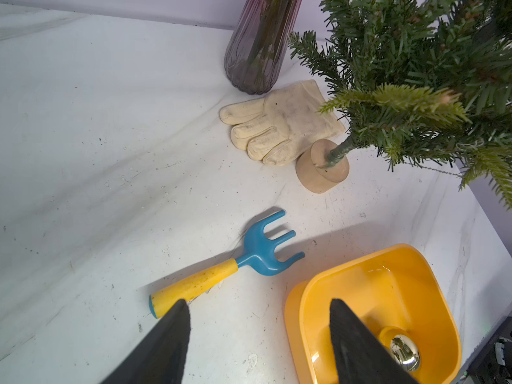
forward distance from the fingertips along the gripper's pointing direction to the ribbed purple vase	33.8 cm
forward distance from the fingertips along the gripper's pointing direction to the blue rake	16.0 cm
forward distance from the fingertips along the gripper's pointing direction to the cream glove	34.3 cm
TCP correction for the ribbed purple vase	left: 0.7 cm and up: 11.8 cm
up/down move to align with the cream glove (tool frame)	up: 1.1 cm
the cream glove lateral side relative to the gripper	right
